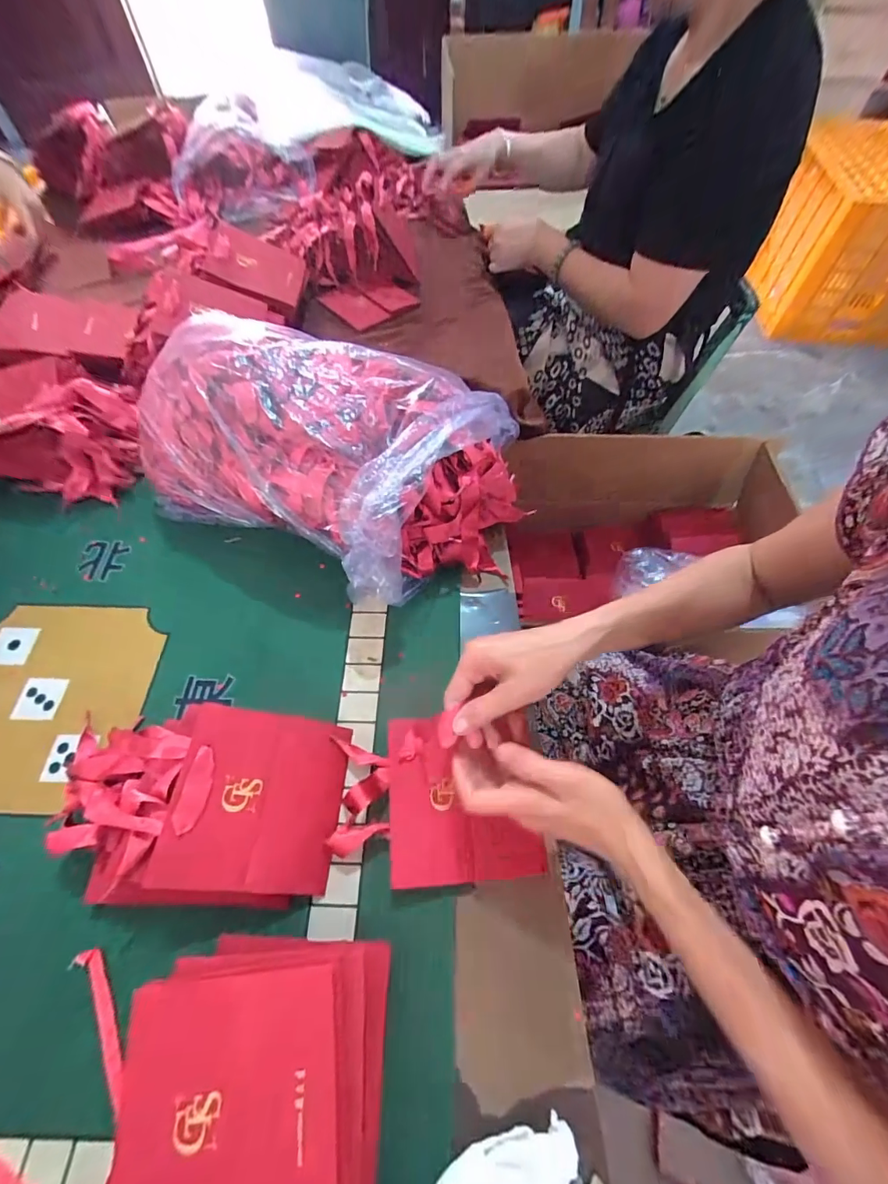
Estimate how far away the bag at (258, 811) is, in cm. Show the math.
Opposite edges: (143, 890), (349, 733)
Actual span ≈ 22.3 cm
Apparent span = √((349 − 143)² + (890 − 733)²) = 259 px
Focal length ≈ 460 px
Distance from the camera = focal length × actual span ÷ apparent span = 460 × 22.3 ÷ 259 = 39.6 cm
